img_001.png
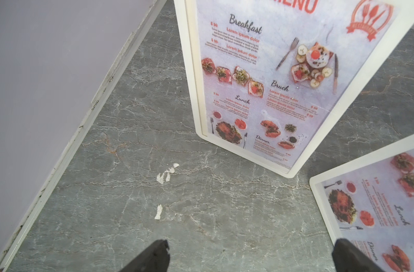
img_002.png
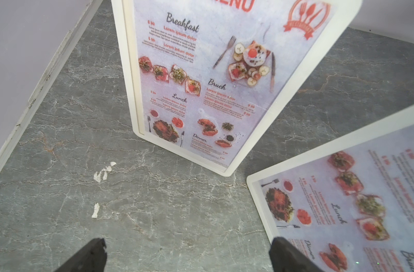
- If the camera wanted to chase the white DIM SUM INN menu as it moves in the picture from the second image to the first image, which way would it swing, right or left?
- right
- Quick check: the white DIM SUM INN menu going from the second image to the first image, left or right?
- right
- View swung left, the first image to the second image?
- no
